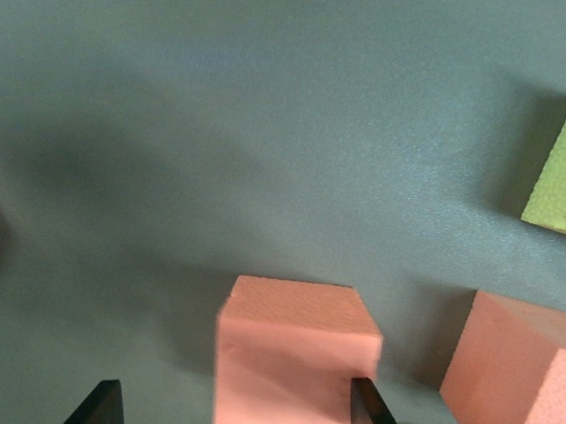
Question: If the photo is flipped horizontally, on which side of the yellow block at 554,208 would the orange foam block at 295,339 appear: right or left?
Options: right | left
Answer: right

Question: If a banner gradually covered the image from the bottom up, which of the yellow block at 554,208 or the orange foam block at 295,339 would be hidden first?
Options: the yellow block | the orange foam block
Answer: the orange foam block

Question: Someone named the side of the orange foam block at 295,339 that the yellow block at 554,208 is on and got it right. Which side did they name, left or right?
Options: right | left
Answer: right

